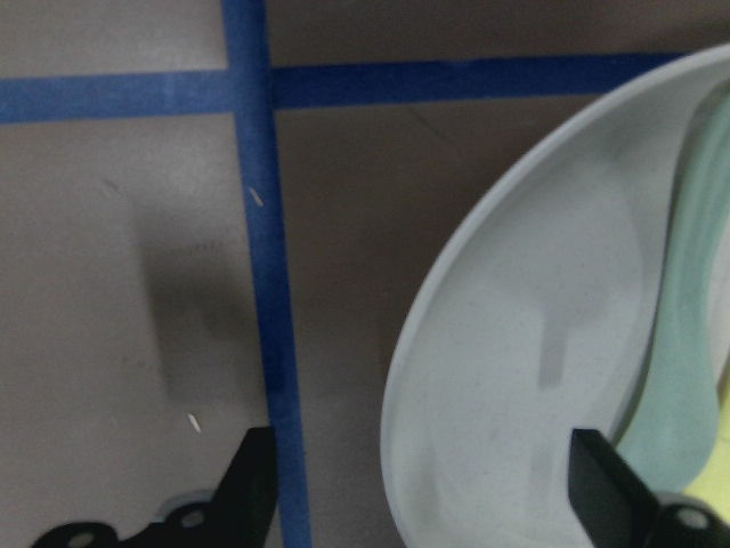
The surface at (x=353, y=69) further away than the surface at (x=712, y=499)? no
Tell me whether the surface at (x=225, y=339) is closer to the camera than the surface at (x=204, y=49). no
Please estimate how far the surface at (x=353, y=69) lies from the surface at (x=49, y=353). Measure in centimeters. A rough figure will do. 12
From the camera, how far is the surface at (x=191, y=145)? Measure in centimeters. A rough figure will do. 15
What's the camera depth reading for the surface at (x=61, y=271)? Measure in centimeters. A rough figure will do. 15
